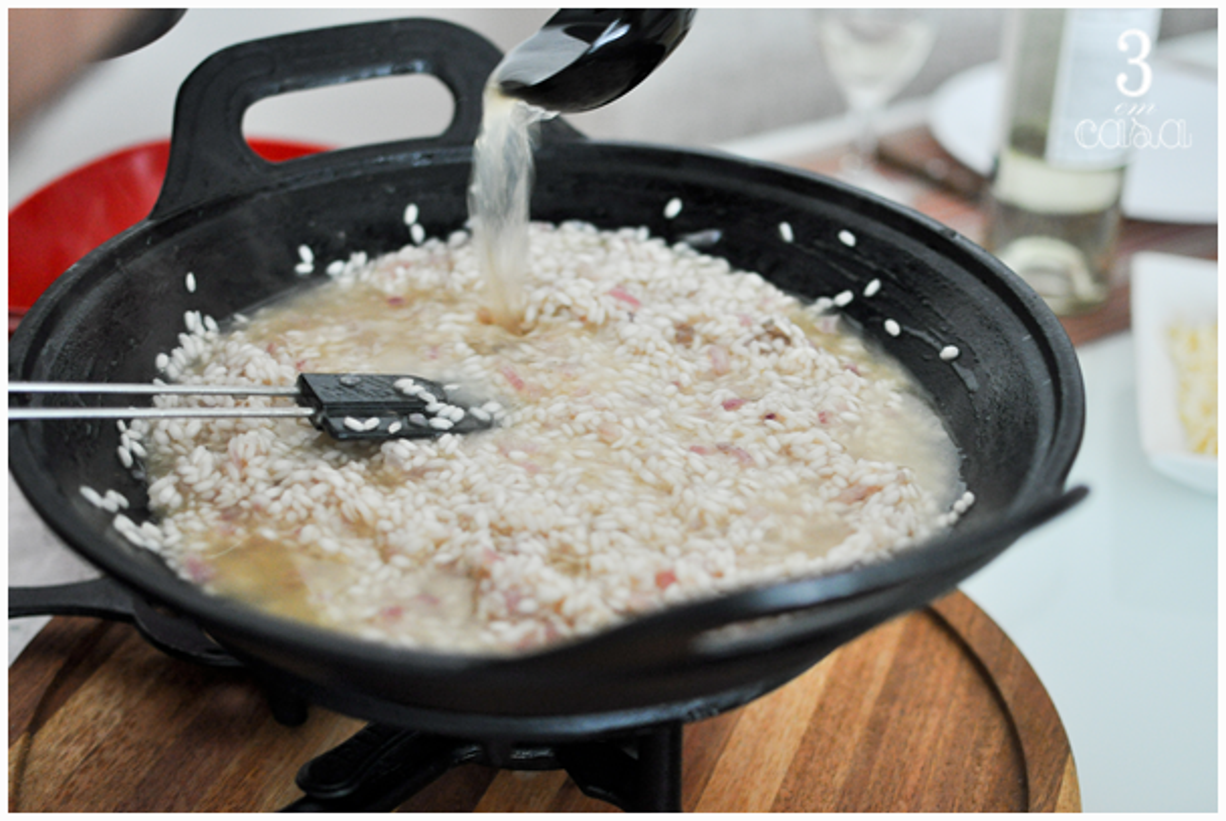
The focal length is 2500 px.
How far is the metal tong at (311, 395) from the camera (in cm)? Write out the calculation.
Endpoints: (12, 408), (496, 408)
True size ≈ 17.9 cm
Apparent size = 496 − 12 = 484 px
Depth = focal length × true size ÷ apparent size = 2500 × 17.9 ÷ 484 = 92.5 cm
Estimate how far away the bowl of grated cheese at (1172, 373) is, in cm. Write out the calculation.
Endpoints: (1173, 254), (1172, 478)
True size ≈ 10.1 cm
Apparent size = √((1173 − 1172)² + (478 − 254)²) = 224 px
Depth = focal length × true size ÷ apparent size = 2500 × 10.1 ÷ 224 = 112.7 cm
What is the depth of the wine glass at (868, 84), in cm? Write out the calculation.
Endpoints: (878, 8), (873, 192)
True size ≈ 9.6 cm
Apparent size = √((878 − 873)² + (192 − 8)²) = 184 px
Depth = focal length × true size ÷ apparent size = 2500 × 9.6 ÷ 184 = 130.4 cm
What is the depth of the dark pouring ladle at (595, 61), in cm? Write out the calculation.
Endpoints: (494, 82), (696, 10)
True size ≈ 7.7 cm
Apparent size = √((696 − 494)² + (82 − 10)²) = 214 px
Depth = focal length × true size ÷ apparent size = 2500 × 7.7 ÷ 214 = 90.0 cm
